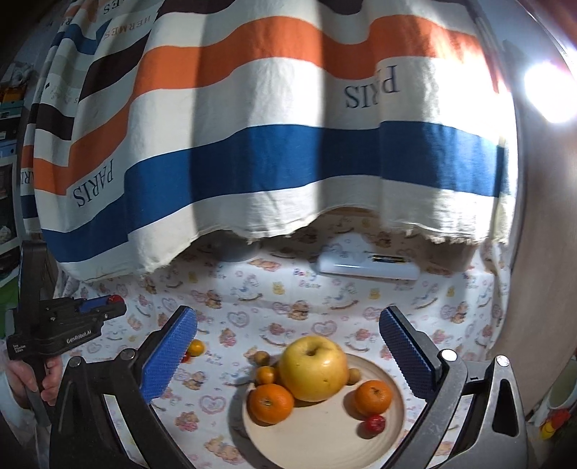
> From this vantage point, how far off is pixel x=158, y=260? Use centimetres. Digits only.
20.3
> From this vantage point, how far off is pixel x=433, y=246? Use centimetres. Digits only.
31.2
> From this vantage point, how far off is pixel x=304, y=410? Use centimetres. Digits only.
21.5
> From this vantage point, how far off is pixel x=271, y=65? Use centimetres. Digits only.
16.7
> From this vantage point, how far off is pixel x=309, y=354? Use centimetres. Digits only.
23.7
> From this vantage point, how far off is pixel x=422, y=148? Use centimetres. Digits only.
17.2
